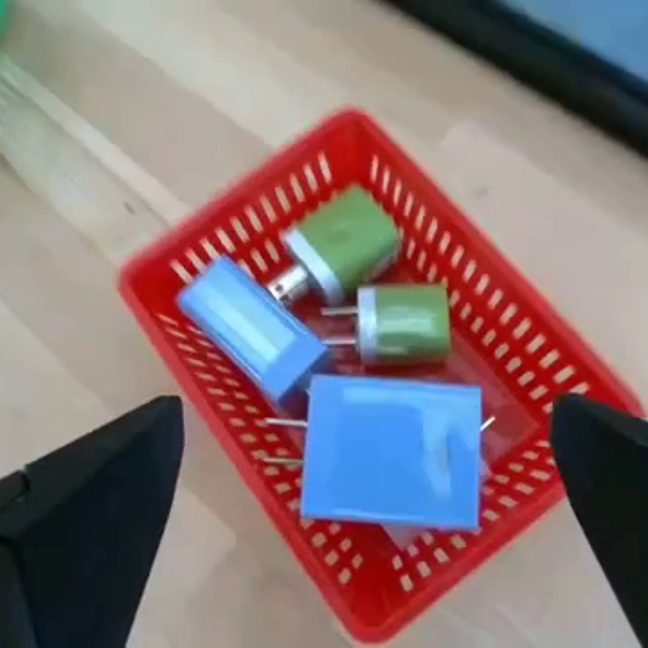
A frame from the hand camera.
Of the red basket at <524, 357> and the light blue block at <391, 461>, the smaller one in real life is the light blue block.
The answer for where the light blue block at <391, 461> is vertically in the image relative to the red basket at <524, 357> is down.
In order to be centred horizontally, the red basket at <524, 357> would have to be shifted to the left.
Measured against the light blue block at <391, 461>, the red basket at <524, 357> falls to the right in the image.
